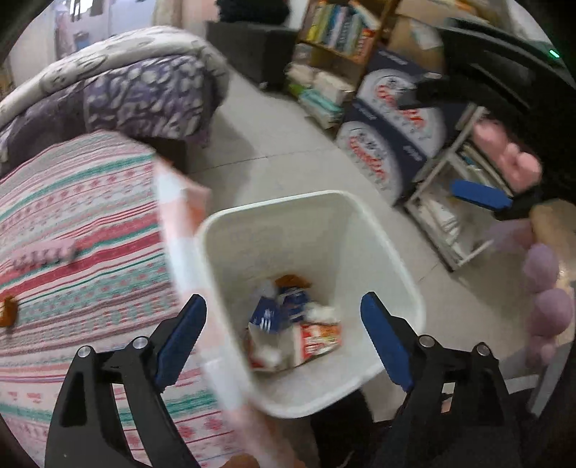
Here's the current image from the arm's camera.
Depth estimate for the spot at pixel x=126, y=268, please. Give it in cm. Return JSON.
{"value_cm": 17.6}
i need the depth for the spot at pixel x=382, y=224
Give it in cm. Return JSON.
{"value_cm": 65.7}
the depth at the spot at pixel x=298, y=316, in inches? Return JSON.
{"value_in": 15.6}
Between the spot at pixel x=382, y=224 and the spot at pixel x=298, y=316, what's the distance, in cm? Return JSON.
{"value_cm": 43.1}
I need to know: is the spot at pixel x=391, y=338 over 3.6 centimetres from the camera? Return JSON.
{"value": true}
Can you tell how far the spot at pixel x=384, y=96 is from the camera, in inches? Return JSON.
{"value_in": 22.3}
